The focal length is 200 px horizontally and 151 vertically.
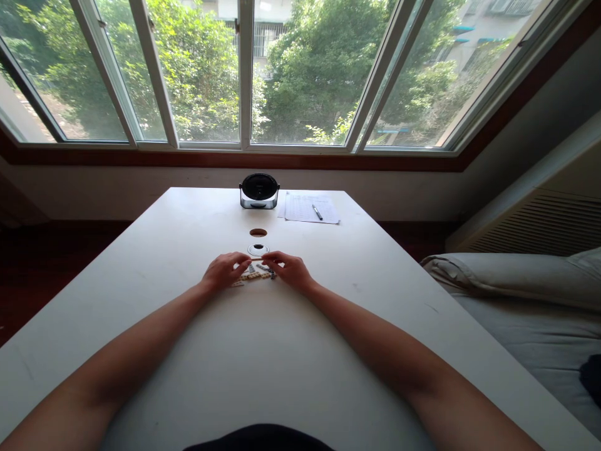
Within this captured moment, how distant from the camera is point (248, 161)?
4.650 feet

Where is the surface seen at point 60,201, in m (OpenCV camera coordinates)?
(-2.049, -0.273, 1.240)

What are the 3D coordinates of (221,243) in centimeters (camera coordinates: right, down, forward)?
(-25.4, 7.8, 58.5)

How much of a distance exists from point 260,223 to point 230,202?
0.24m

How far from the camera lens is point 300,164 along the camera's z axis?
5.095 feet

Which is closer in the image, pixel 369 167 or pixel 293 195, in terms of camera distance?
pixel 293 195

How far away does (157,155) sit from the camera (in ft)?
3.98

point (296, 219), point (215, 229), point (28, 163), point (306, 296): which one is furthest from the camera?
point (28, 163)

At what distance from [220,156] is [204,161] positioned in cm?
15.9

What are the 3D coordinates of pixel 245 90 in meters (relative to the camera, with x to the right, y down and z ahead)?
(-0.293, -0.945, 0.980)

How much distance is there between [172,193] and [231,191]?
29.2 cm

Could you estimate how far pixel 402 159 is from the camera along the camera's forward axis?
1.67 meters

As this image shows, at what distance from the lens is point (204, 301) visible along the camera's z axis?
34.7 centimetres

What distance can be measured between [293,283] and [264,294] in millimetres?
71

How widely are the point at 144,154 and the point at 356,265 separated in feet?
5.27

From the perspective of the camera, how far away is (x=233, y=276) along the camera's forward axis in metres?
0.41

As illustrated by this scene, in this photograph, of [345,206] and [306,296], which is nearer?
[306,296]

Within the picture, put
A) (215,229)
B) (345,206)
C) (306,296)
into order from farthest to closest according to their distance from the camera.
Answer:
1. (345,206)
2. (215,229)
3. (306,296)

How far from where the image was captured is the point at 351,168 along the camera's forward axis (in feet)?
5.64

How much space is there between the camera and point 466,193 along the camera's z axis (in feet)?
6.72

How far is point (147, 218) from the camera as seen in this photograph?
647 millimetres

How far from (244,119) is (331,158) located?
71.2 centimetres
